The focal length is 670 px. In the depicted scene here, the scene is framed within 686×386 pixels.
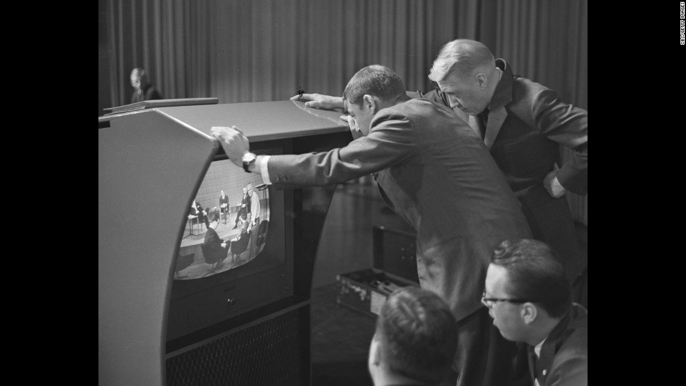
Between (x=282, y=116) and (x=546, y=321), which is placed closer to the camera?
(x=546, y=321)

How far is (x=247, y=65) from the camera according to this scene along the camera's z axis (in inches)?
83.0

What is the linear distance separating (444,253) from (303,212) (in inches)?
24.3

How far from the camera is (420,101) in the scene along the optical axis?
1.78 meters

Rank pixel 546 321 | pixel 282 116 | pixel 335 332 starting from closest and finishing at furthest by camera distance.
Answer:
pixel 546 321, pixel 282 116, pixel 335 332

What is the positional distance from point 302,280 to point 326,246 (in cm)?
90

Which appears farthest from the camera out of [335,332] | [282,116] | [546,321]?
[335,332]

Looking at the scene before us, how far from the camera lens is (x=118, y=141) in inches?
72.1

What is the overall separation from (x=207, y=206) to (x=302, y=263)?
0.52 meters

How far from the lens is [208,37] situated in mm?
2088

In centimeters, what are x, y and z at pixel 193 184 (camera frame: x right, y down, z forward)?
(-38, -2, 170)

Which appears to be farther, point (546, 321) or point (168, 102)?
point (168, 102)

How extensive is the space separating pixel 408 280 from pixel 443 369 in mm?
1100

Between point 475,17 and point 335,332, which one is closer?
point 475,17

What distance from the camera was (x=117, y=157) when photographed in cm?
185

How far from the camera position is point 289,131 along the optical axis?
1833 millimetres

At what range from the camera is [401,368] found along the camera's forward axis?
133 centimetres

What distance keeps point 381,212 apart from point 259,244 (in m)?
0.52

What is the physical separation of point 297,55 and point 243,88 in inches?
9.1

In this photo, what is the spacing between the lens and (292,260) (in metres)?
2.30

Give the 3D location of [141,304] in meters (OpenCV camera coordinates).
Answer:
(-0.56, 0.31, 1.85)

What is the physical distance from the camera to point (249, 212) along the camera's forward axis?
205 centimetres

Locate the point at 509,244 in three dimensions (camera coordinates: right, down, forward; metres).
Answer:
(0.44, 0.13, 1.76)
